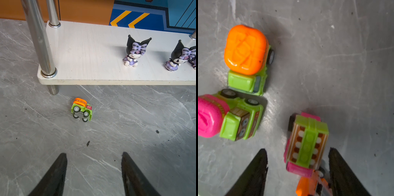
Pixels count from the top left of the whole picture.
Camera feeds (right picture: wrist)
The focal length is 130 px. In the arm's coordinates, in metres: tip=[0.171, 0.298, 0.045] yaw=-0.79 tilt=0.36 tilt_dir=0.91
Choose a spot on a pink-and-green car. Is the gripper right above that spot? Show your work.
Pink-and-green car: pixel (306, 145)
Spot straight below the gripper: (296, 155)
Offset right in the image ≈ 0.007 m
Offset up in the image ≈ 0.009 m
Image right, in the arm's axes = (cos(yaw), sin(yaw)) = (cos(-0.79), sin(-0.79)) = (0.704, -0.710)
Image up, in the arm's axes = (-sin(yaw), cos(yaw)) = (0.710, 0.704)
Move = offset right * image right + offset up * image up = 0.007 * (0.704, -0.710) + 0.009 * (0.710, 0.704) = (0.011, 0.001) m
Goal = tip + move = (0.171, 0.298) + (0.011, 0.001) = (0.182, 0.299) m
Distance to move = sqrt(0.011^2 + 0.001^2) = 0.011 m
Lined up (within 0.02 m)? 0.011 < 0.02, so yes
